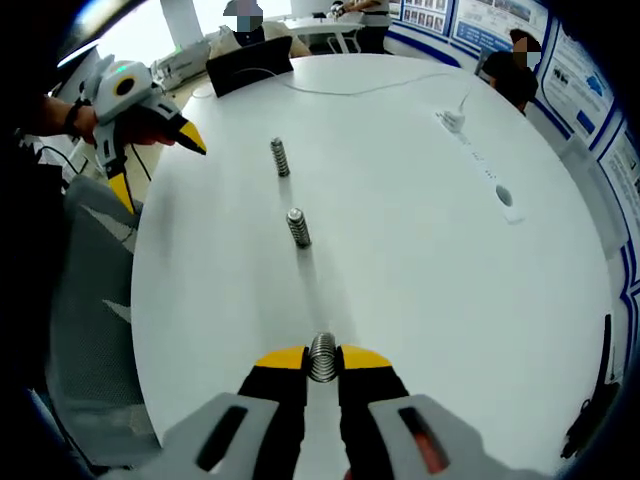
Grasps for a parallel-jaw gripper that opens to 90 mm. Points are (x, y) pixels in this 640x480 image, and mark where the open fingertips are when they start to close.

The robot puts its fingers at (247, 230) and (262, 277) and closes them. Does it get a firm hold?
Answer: No

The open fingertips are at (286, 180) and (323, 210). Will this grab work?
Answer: No

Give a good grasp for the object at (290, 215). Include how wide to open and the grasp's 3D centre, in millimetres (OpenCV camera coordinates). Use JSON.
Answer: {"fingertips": [[278, 227], [322, 235]], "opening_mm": 44, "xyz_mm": [-23, -15, 197]}

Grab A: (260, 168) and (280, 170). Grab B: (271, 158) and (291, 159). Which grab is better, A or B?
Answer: B

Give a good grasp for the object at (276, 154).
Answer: [[258, 167], [303, 151]]

